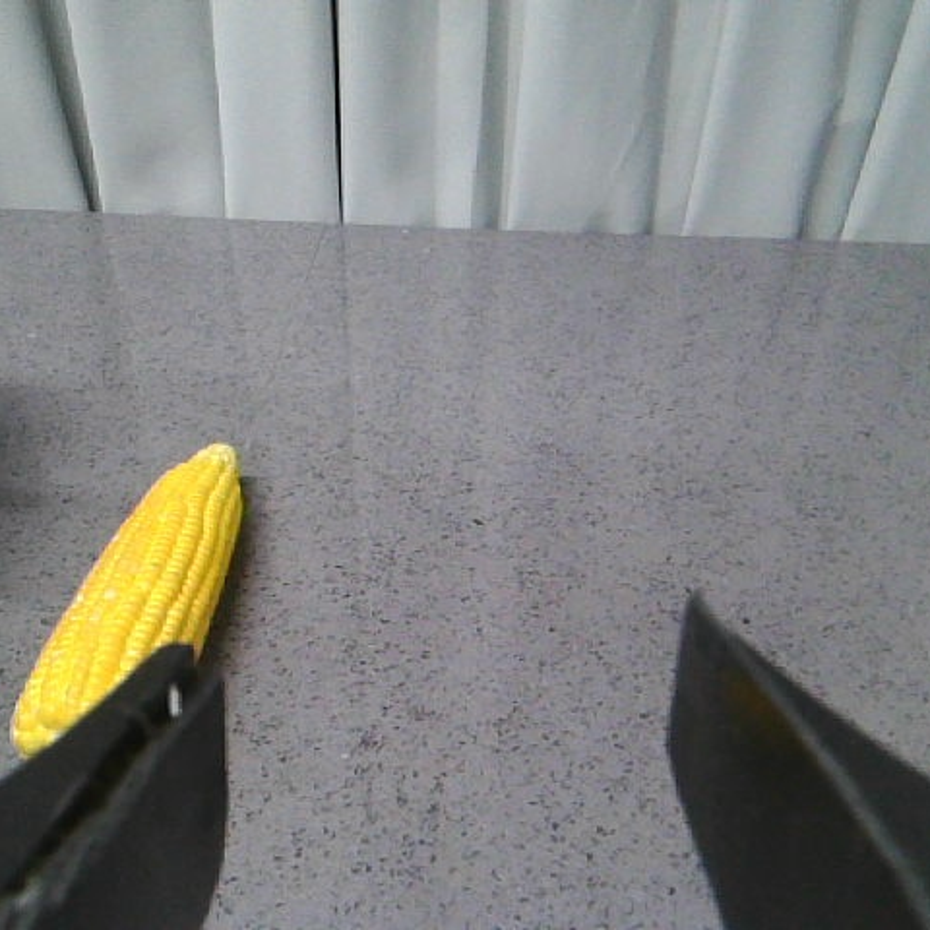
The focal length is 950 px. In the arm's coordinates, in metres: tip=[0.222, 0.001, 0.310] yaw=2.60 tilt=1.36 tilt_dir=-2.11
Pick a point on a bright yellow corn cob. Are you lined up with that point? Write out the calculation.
Bright yellow corn cob: pixel (148, 595)
Where the gripper would land, going straight down: below the image
Offset right in the image ≈ -0.108 m
Offset up in the image ≈ 0.182 m
Image right, in the arm's axes = (cos(yaw), sin(yaw)) = (cos(2.60), sin(2.60)) = (-0.857, 0.516)
Image up, in the arm's axes = (-sin(yaw), cos(yaw)) = (-0.516, -0.857)
Move = offset right · image right + offset up · image up = -0.108 · (-0.857, 0.516) + 0.182 · (-0.516, -0.857) = (-0.001, -0.212) m
Target = tip + move = (0.222, 0.001) + (-0.001, -0.212) = (0.221, -0.211) m
Length of the move = √((-0.001)² + (-0.212)²) = 0.212 m
Lined up (within 0.02 m)? 0.212 ≥ 0.02, so no
